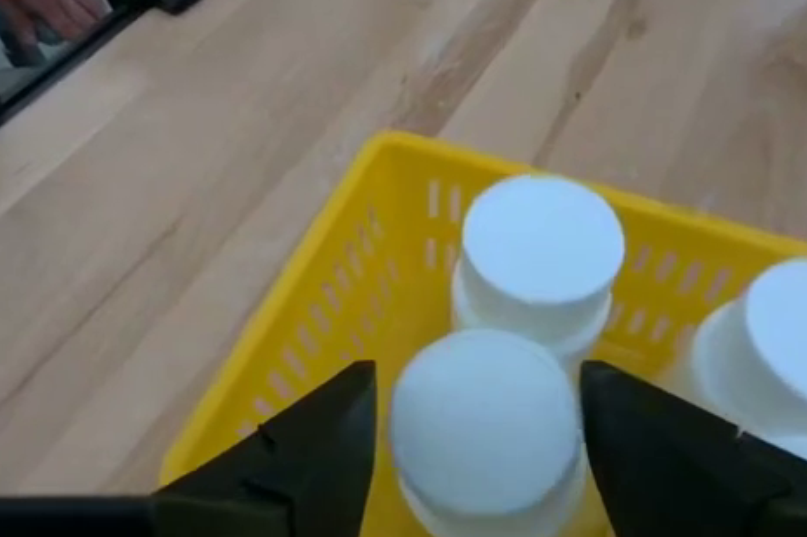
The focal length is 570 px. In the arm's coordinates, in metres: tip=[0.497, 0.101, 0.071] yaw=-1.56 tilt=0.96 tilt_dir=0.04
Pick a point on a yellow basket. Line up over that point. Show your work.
Yellow basket: pixel (355, 306)
Spot straight below the gripper: (476, 381)
Offset right in the image ≈ -0.033 m
Offset up in the image ≈ 0.044 m
Image right, in the arm's axes = (cos(yaw), sin(yaw)) = (cos(-1.56), sin(-1.56)) = (0.011, -1.000)
Image up, in the arm's axes = (-sin(yaw), cos(yaw)) = (1.000, 0.011)
Move = offset right × image right + offset up × image up = -0.033 × (0.011, -1.000) + 0.044 × (1.000, 0.011) = (0.044, 0.033) m
Target = tip + move = (0.497, 0.101) + (0.044, 0.033) = (0.541, 0.134) m
Distance to move = √(0.044² + 0.033²) = 0.055 m
Lined up already (within 0.02 m)? 0.055 ≥ 0.02, so no
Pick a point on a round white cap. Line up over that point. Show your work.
Round white cap: pixel (486, 424)
Spot straight below the gripper: (476, 381)
Offset right in the image ≈ 0.001 m
Offset up in the image ≈ -0.011 m
Image right, in the arm's axes = (cos(yaw), sin(yaw)) = (cos(-1.56), sin(-1.56)) = (0.011, -1.000)
Image up, in the arm's axes = (-sin(yaw), cos(yaw)) = (1.000, 0.011)
Move = offset right × image right + offset up × image up = 0.001 × (0.011, -1.000) + (-0.011) × (1.000, 0.011) = (-0.011, -0.001) m
Target = tip + move = (0.497, 0.101) + (-0.011, -0.001) = (0.486, 0.100) m
Distance to move = √((-0.011)² + (-0.001)²) = 0.011 m
Lined up already (within 0.02 m)? 0.011 < 0.02, so yes
